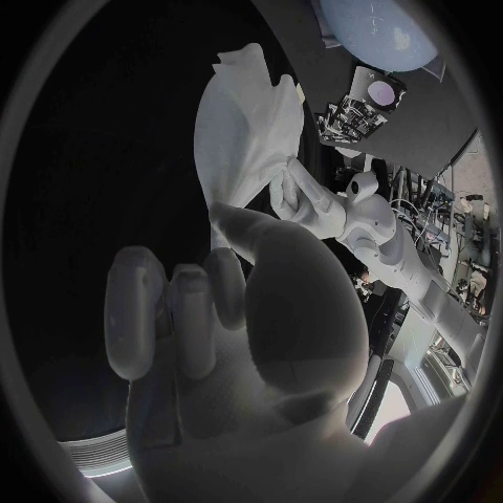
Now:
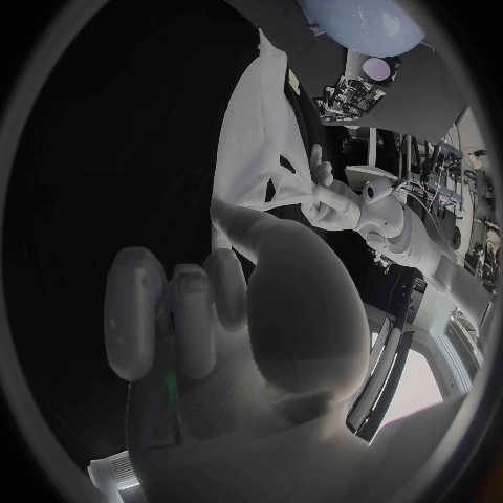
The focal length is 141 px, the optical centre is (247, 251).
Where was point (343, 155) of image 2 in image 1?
[335, 182]
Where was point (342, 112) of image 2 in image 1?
[341, 133]
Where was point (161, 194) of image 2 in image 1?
[146, 172]
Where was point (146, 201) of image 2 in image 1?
[129, 175]
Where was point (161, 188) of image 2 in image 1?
[147, 165]
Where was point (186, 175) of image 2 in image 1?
[174, 159]
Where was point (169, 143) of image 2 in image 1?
[163, 121]
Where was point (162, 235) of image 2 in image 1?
[140, 216]
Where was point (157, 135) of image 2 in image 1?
[153, 111]
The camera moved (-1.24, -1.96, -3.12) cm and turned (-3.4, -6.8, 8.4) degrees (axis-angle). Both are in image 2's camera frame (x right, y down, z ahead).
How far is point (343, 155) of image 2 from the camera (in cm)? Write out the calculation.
In image 1: (335, 182)
Lens distortion: too large to triangulate
Estimated depth ≈ 205.3 cm
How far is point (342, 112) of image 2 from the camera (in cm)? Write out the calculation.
In image 1: (341, 133)
Lens distortion: too large to triangulate
Estimated depth ≈ 39.5 cm
